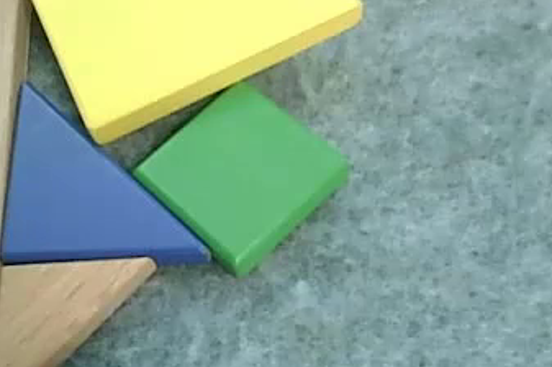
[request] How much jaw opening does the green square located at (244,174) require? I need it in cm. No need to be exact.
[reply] 3 cm
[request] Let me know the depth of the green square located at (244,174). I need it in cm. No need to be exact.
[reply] 16 cm
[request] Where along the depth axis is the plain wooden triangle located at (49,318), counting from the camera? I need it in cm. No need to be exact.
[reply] 16 cm
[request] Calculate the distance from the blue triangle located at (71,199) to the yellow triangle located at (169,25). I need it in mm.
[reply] 46 mm
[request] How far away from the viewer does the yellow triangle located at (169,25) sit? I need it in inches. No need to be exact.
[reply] 7 in
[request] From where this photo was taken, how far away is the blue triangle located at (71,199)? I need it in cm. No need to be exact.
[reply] 17 cm
